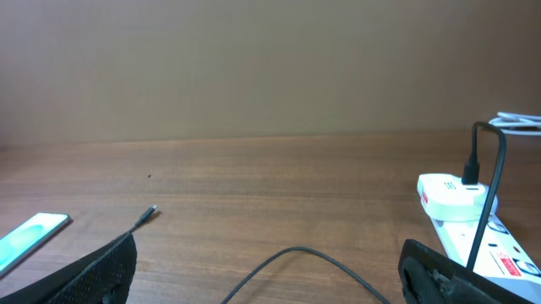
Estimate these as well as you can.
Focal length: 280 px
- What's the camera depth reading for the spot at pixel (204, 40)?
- 0.568 m.
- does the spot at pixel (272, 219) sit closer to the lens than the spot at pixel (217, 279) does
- No.
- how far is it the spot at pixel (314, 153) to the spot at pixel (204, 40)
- 0.324 m.
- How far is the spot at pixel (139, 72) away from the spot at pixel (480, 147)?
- 0.713 m.
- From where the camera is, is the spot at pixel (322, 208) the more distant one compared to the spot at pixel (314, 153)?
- No.
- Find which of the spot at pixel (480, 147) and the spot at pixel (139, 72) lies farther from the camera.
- The spot at pixel (139, 72).
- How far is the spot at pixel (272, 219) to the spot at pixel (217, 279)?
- 0.110 m.
